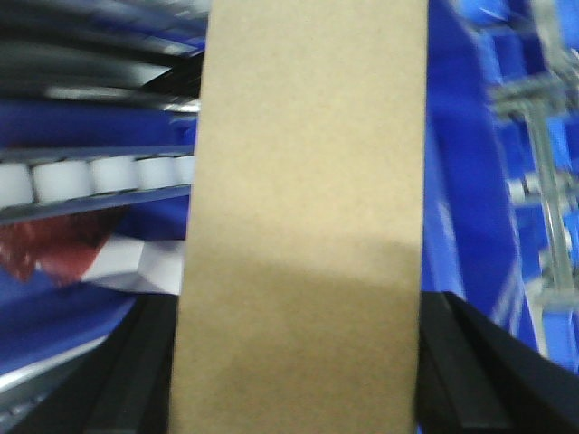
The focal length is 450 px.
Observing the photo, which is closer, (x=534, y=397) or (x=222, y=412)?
(x=534, y=397)

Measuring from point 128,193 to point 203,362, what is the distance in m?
0.283

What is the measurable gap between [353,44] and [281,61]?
1.7 centimetres

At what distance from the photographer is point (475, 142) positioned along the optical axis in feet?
2.270

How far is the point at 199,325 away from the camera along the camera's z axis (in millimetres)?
93

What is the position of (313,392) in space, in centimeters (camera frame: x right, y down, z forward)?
(0.5, 3.8, 8.9)

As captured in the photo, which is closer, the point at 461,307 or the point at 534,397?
the point at 534,397

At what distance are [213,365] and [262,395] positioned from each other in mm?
12

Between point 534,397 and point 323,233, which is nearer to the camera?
point 534,397

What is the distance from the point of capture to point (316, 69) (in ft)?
0.328

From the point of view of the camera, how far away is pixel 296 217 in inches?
3.78

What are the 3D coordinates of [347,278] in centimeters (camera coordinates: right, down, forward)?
(1.2, 1.6, 9.4)

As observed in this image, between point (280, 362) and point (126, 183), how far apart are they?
29.1 cm

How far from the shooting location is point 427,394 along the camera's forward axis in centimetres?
8.8

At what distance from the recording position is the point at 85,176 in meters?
0.315

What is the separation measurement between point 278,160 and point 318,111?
14 mm

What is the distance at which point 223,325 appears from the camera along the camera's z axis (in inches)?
3.66

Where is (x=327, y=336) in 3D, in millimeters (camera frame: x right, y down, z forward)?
(8, 28, 92)

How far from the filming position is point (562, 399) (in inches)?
2.56

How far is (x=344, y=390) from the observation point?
9.0cm
